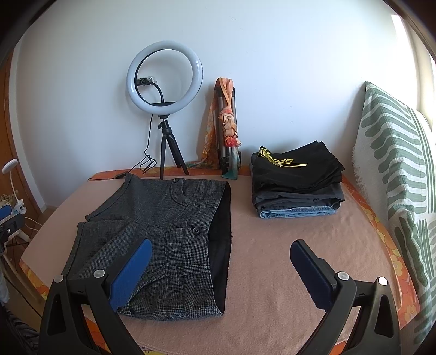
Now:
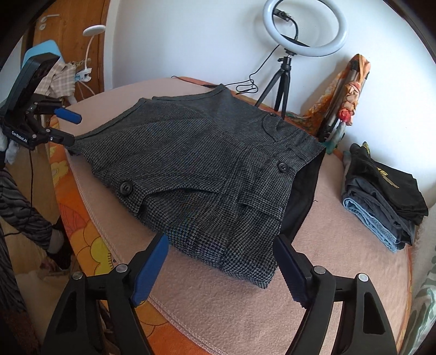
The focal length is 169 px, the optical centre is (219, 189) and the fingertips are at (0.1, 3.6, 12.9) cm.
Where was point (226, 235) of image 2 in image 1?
[180, 301]
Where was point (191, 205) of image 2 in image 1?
[154, 293]
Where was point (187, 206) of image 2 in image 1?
[153, 295]
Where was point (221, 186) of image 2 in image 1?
[164, 272]
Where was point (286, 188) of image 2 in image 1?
[203, 248]
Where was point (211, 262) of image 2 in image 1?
[182, 318]
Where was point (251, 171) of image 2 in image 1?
[176, 250]
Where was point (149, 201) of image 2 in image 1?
[132, 305]
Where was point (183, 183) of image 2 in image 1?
[142, 282]
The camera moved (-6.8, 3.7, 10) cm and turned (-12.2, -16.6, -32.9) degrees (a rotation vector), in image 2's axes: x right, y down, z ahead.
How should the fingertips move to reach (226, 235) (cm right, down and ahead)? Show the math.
Match in image 1: (180, 301)
Lens distortion: too large to triangulate
Depth by eye ≈ 14.5 cm
Right of the camera ≈ 0.6 cm
Down from the camera ≈ 4.1 cm
From the fingertips = (right, down, depth) − fingertips = (0.6, 4.1, 14.5) − (0.1, 3.6, 12.9) = (0.5, 0.5, 1.6) cm
Between the fingers? maybe
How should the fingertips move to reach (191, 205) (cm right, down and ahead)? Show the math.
Match in image 1: (154, 293)
Lens distortion: too large to triangulate
Depth by eye ≈ 17.9 cm
Right of the camera = (x − centre x) × depth ÷ focal length = (191 − 219) × 17.9 ÷ 169 = -3.0 cm
Down from the camera = (y − centre y) × depth ÷ focal length = (205 − 189) × 17.9 ÷ 169 = 1.7 cm
From the fingertips = (right, down, depth) − fingertips = (-3.0, 1.7, 17.9) − (0.1, 3.6, 12.9) = (-3.1, -1.9, 5.0) cm
Between the fingers? no
